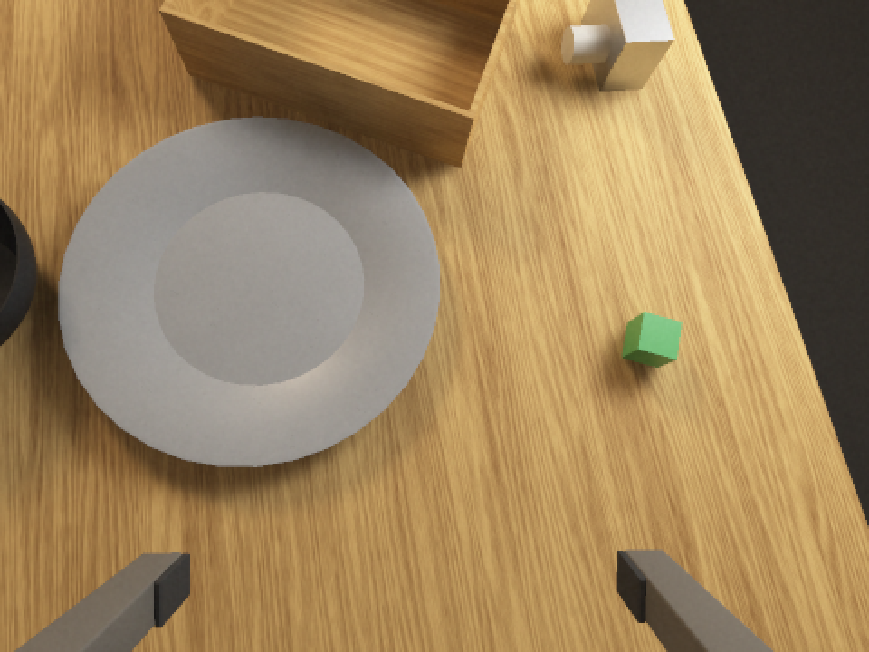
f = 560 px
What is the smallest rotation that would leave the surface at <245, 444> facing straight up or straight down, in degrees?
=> 15 degrees.
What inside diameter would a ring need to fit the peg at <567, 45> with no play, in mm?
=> 25 millimeters.
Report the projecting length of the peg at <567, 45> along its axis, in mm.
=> 28 millimeters.
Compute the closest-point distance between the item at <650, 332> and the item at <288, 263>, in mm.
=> 126 millimeters.
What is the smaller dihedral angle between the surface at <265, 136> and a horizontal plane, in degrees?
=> 14 degrees.
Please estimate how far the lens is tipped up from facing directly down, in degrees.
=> 17 degrees.
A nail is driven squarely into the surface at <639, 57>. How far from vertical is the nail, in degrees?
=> 90 degrees.
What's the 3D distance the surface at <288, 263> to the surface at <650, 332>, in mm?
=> 233 millimeters.
